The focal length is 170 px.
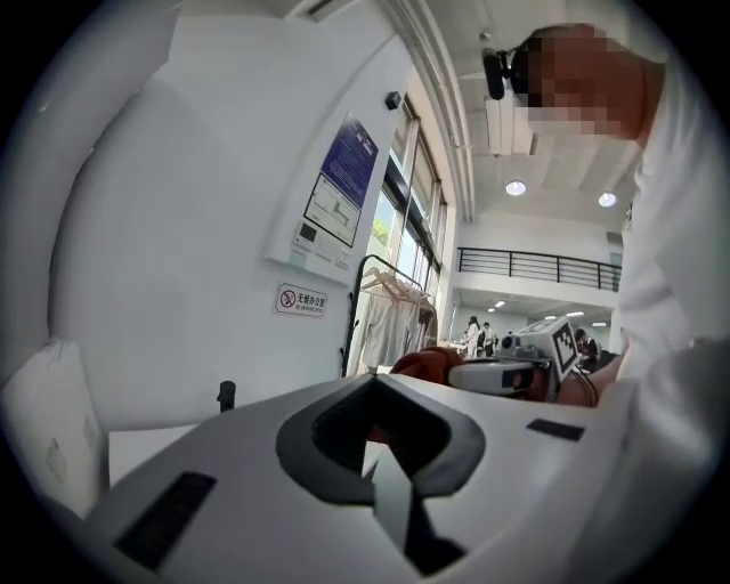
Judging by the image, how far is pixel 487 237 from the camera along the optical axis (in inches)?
166.61

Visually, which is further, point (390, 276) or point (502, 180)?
point (502, 180)

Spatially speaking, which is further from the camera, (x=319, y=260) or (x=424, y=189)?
(x=424, y=189)

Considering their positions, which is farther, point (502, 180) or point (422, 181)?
point (502, 180)

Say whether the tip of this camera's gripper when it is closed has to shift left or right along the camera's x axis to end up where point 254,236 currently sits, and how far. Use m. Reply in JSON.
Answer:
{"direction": "left", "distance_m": 0.363}

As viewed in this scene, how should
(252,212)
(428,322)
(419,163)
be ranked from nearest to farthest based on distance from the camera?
(252,212), (428,322), (419,163)

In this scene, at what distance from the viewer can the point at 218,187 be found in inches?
13.70

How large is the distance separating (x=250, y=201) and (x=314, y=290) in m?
0.410

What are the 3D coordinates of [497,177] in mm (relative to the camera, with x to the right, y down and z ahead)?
(3307, -2917, 3227)

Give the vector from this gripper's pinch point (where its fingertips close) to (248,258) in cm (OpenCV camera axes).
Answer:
(-37.8, -16.1, 36.1)

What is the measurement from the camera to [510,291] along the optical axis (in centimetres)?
373.6

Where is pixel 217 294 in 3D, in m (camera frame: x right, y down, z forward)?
(-0.425, 0.006, 0.401)

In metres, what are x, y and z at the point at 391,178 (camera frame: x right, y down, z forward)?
(0.249, -1.130, 1.508)

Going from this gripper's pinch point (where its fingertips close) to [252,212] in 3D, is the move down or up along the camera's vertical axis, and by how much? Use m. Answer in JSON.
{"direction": "up", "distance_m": 0.305}

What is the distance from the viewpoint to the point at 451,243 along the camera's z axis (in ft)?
12.610

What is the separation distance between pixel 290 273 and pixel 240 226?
23.8cm

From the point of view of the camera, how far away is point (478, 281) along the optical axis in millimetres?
4195

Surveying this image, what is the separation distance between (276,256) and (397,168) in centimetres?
170.8

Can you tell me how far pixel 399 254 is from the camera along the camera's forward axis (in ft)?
6.126

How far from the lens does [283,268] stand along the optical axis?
583 millimetres

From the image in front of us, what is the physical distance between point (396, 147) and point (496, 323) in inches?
220.00

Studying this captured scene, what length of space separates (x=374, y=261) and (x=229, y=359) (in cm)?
82.8

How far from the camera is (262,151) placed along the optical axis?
1.379 feet

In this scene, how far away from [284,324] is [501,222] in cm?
587.3

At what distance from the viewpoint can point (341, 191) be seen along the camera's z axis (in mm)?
691

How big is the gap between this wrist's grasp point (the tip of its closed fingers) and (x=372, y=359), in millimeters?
1112

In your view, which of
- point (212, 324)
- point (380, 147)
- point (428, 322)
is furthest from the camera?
point (428, 322)
